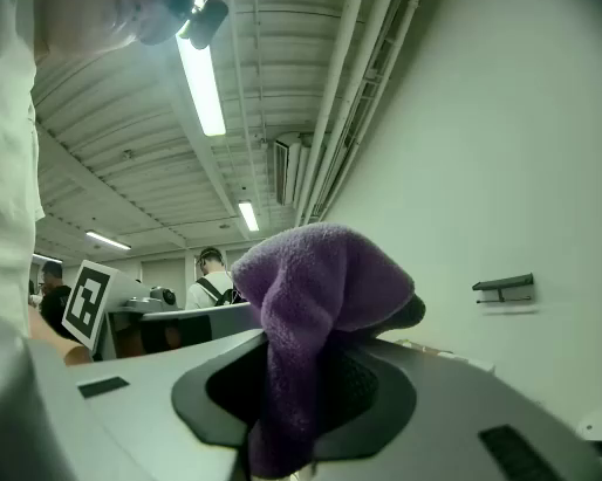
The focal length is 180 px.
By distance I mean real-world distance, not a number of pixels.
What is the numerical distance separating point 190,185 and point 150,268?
312.9 cm

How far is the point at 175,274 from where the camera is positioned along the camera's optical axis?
150.17 inches

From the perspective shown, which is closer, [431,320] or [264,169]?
[431,320]

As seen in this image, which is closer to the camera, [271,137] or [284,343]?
[284,343]

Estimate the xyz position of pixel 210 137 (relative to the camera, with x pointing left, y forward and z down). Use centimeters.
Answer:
(94.5, 159.3, -109.2)

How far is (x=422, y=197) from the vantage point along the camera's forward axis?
1.056m

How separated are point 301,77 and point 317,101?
30.0 centimetres

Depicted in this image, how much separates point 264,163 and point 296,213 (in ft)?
3.629

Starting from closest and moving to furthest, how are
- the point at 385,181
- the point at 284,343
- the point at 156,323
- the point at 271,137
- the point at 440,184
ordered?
the point at 284,343
the point at 156,323
the point at 440,184
the point at 385,181
the point at 271,137

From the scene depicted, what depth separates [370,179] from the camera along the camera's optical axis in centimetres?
163.3

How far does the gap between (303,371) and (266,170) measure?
2489 mm

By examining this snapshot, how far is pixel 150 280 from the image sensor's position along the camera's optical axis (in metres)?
3.634

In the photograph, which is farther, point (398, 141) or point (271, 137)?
point (271, 137)

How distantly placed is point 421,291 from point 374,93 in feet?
5.149

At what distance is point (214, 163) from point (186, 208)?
1.346 metres

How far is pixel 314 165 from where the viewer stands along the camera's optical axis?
6.023 ft

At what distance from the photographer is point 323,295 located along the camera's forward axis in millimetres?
82

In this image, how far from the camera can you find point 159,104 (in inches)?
43.17

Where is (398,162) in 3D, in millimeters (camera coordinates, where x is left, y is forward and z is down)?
(-753, 1216, -602)

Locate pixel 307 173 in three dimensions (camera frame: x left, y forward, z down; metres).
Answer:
(-0.077, 1.978, -0.769)

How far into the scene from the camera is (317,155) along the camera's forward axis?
66.68 inches

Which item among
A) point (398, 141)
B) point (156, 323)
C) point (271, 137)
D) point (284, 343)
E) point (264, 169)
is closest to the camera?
point (284, 343)

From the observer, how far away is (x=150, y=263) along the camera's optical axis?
3.746 meters
